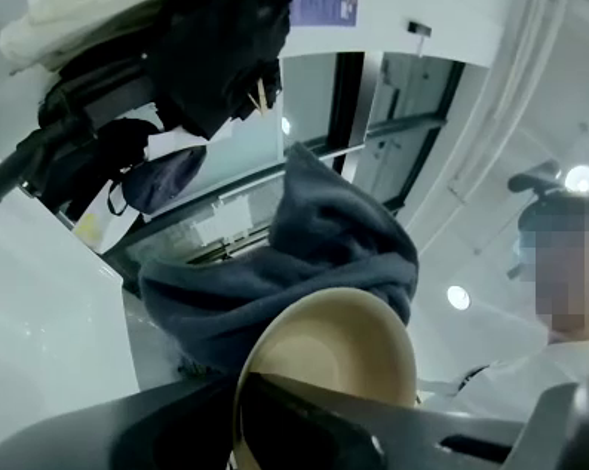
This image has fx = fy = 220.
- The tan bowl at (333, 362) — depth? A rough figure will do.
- 14cm.
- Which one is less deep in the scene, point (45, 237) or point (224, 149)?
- Point (45, 237).
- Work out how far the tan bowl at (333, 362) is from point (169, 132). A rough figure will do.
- 78cm.
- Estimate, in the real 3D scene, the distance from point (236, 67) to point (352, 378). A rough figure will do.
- 74cm.
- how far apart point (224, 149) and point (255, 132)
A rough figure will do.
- 25cm.
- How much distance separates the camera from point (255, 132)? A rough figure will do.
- 155cm.
